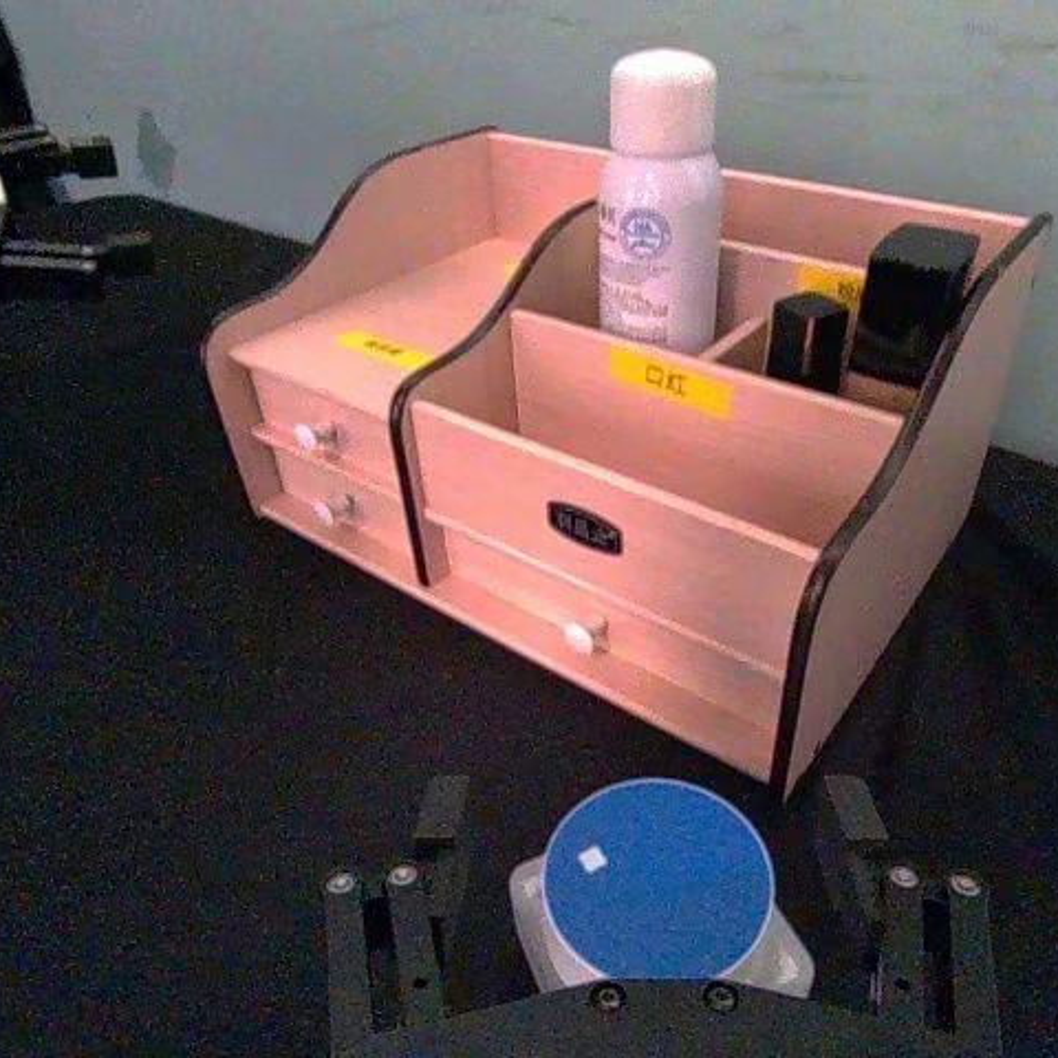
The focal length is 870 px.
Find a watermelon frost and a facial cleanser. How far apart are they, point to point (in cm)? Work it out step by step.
Watermelon frost: pixel (657, 882), depth ≈ 19.9 cm
Facial cleanser: pixel (662, 208), depth ≈ 29.1 cm
Offset across the image ≈ 18.9 cm
Depth offset = 29.1 − 19.9 = 9.2 cm
Distance = √(offset across the image² + depth offset²) = √(18.9² + 9.2²) = 21.0 cm
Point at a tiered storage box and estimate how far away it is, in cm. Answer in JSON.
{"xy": [633, 532], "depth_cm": 27.4}
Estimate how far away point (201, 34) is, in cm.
67.8
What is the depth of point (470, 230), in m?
0.46
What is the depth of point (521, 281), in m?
0.34
